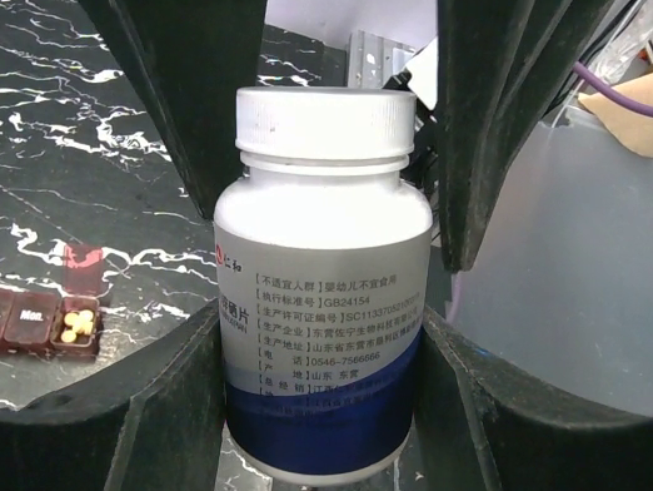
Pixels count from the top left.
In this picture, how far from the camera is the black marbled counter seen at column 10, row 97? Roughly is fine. 19 in.
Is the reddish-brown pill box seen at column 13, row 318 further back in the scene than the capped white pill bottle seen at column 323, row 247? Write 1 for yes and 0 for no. 1
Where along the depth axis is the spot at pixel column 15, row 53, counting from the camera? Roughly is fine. 20 in.
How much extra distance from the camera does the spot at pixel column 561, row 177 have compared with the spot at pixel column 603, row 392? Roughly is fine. 7 in.
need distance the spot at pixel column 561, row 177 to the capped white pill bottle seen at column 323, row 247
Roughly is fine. 26 in.
